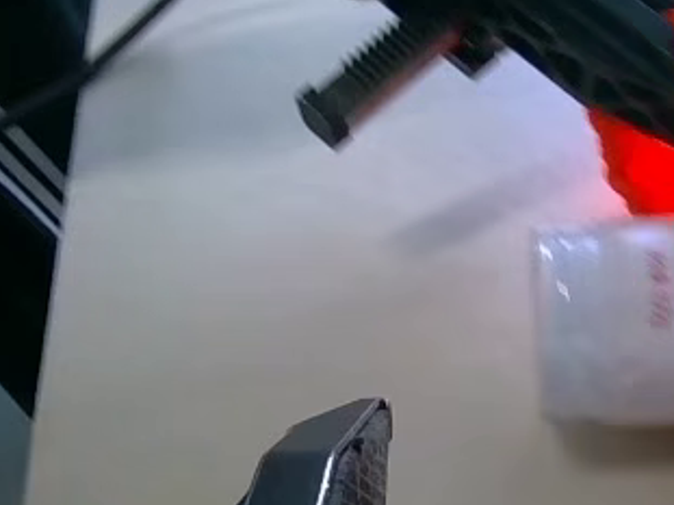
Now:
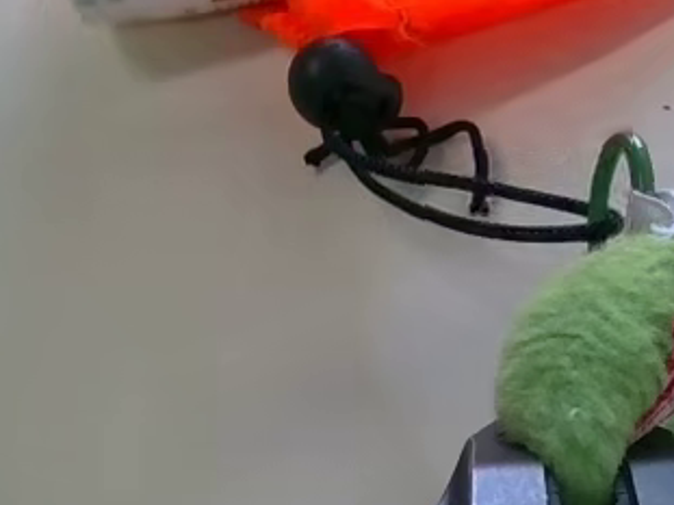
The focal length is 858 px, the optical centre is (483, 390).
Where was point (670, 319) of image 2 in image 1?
out of view
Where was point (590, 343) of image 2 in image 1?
out of view
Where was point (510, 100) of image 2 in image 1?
out of view
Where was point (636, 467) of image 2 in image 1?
on the gripper
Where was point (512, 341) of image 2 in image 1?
out of view
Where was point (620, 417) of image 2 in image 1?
out of view
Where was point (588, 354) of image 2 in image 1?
out of view
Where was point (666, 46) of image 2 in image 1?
out of view
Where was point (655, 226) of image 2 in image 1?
out of view
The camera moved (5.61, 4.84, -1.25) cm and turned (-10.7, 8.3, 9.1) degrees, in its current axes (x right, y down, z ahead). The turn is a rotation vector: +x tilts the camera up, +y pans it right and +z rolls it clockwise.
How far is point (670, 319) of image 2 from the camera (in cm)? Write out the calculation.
Same point in image 1: out of view, so can't triangulate
Depth ≈ 8.7 cm
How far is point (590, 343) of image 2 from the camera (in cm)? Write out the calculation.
Same point in image 1: out of view, so can't triangulate
Depth ≈ 8.4 cm
